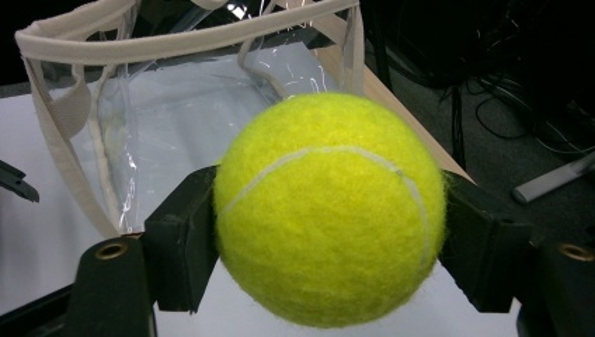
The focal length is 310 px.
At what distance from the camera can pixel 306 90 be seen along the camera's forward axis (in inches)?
18.08

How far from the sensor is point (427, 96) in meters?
1.51

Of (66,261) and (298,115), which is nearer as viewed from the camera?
(298,115)

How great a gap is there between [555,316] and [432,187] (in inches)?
1.15

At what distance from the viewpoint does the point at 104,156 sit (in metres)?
0.34

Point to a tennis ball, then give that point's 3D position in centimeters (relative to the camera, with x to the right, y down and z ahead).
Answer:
(330, 211), at (0.6, 0.7, 5.2)

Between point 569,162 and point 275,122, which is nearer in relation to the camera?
point 275,122

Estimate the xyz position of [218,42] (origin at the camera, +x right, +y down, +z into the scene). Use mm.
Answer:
(-41, -65, 158)

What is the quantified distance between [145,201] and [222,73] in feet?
0.73

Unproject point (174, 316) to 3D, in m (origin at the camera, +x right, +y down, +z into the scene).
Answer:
(-0.107, 0.131, 0.266)

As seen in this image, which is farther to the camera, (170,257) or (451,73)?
(451,73)

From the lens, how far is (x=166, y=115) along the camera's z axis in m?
0.40

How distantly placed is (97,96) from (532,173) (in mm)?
1568

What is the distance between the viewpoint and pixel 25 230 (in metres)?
0.29

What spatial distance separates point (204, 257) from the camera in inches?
2.86

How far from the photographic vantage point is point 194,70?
0.45m

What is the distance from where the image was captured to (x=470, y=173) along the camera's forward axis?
1.26 meters

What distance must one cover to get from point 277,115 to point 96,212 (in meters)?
0.20
